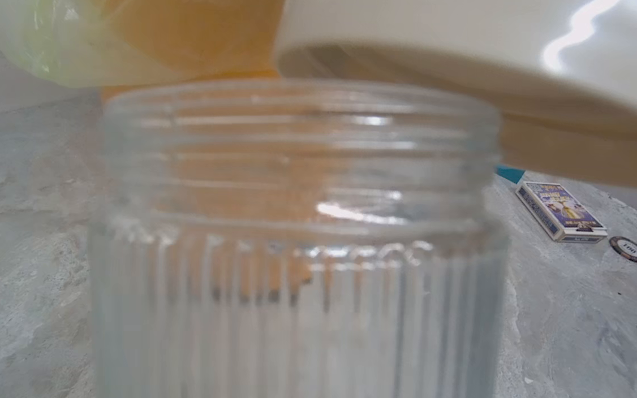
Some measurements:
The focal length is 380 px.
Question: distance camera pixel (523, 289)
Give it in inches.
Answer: Maybe 15.5 in.

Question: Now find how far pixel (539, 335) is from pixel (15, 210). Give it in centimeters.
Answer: I get 50.1 cm.

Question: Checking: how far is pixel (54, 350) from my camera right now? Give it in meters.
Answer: Pixel (54, 350) sits about 0.255 m away.

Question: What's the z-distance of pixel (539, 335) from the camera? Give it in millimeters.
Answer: 354 mm, roughly.

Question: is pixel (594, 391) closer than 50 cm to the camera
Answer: yes

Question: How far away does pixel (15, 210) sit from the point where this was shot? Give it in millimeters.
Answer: Somewhere near 343 mm.

